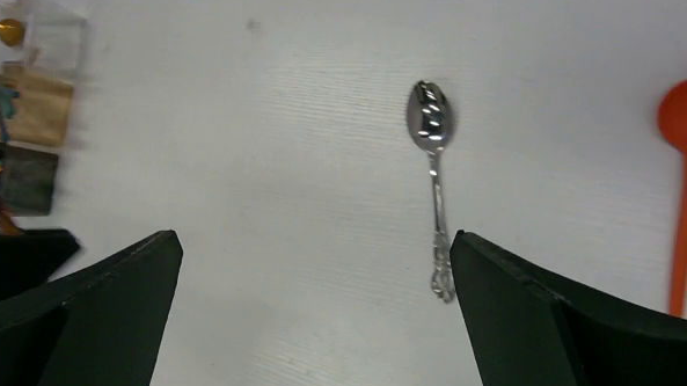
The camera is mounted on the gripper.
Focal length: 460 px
Which way should I push the orange spoon at pixel (x=672, y=109) to get it closer to the silver spoon at pixel (x=430, y=124): right or left, from the camera's view? Answer: left
To place a caption next to the silver spoon at pixel (x=430, y=124) outside the gap between the silver spoon at pixel (x=430, y=124) and the gripper, should it sit to the right or left of the silver spoon at pixel (x=430, y=124)? Answer: right
Would you agree or disagree that, from the camera's view, the orange spoon at pixel (x=672, y=109) is not on the gripper's right? Answer: disagree
